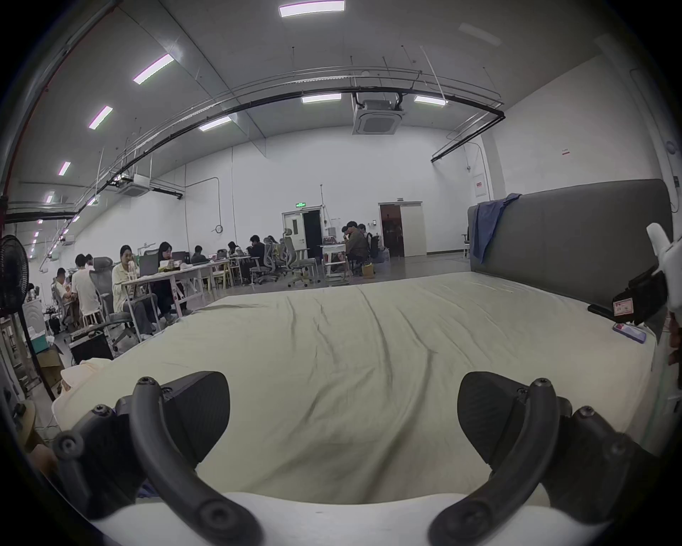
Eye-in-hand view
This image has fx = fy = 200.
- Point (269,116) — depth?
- Somewhere near 16.9 ft.
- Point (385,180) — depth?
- Somewhere near 22.4 ft.
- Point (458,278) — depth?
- Somewhere near 4.1 ft.
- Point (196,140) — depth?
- Somewhere near 16.7 ft.
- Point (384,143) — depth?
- Somewhere near 21.6 ft.
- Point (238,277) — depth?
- Somewhere near 16.7 ft.
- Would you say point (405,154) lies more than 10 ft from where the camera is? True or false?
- True.
